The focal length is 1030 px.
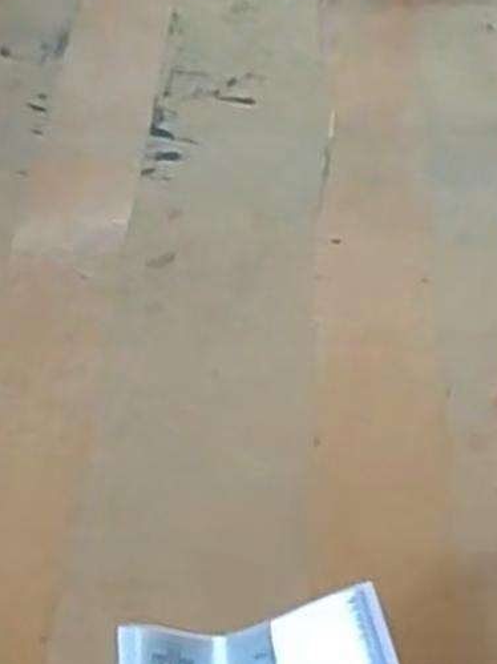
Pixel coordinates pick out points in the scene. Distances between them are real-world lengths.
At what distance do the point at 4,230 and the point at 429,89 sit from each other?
251 millimetres

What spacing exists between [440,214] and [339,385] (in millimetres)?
113

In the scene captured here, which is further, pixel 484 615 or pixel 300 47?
pixel 300 47

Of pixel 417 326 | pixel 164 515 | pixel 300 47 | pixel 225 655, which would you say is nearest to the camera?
pixel 225 655

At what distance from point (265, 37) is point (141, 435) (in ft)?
0.902

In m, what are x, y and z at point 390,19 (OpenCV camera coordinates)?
(0.086, -0.189, 0.636)

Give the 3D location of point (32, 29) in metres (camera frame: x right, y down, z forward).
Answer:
(-0.133, -0.185, 0.641)

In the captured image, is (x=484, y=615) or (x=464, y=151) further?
(x=464, y=151)

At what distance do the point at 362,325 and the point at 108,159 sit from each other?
177 mm

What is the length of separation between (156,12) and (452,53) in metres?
0.182

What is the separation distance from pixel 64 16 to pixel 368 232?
25.3 cm

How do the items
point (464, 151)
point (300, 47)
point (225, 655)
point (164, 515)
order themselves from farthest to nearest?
1. point (300, 47)
2. point (464, 151)
3. point (164, 515)
4. point (225, 655)

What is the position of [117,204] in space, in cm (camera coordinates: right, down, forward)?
(-7.1, -6.8, 56.0)

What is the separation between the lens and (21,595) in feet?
1.443

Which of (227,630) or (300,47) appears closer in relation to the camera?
(227,630)

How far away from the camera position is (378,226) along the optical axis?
541mm

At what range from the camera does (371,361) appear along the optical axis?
0.501m

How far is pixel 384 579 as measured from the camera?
0.441 metres

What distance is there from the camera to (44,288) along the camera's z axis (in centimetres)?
53.1

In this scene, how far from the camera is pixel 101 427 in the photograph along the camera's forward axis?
1.593ft

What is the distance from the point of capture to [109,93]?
610 millimetres

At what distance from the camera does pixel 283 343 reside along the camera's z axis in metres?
0.508

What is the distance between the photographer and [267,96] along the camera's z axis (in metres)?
0.605
